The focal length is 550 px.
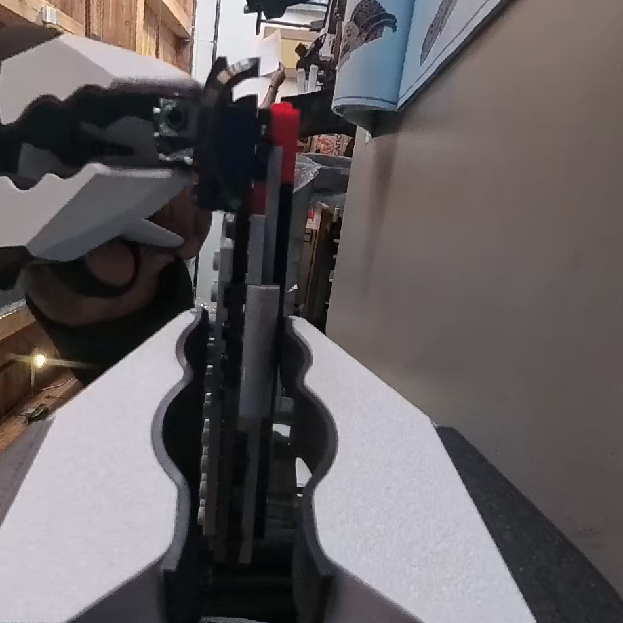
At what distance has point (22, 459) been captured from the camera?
0.079 m

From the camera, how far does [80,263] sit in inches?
8.41

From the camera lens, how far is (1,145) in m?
0.206

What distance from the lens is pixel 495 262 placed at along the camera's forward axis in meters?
0.160

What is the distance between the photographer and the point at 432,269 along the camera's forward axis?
22.4cm

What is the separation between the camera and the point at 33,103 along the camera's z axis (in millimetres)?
179

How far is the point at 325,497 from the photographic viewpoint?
0.079 metres
